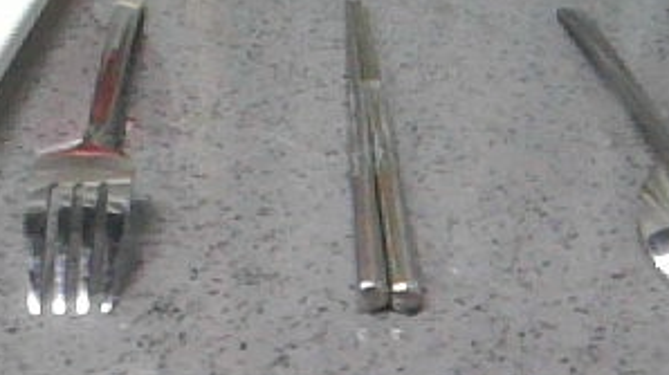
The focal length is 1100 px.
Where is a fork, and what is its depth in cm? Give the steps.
Location: (79, 191)
Edges: (40, 155), (132, 160)
Size in pixels = √((132 − 40)² + (160 − 155)²) = 92 px
True size ≈ 2.2 cm
Depth = focal length × true size ÷ size in pixels = 1100 × 2.2 ÷ 92 = 26.3 cm
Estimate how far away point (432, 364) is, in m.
0.226
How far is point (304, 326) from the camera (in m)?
0.235
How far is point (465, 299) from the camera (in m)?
0.246
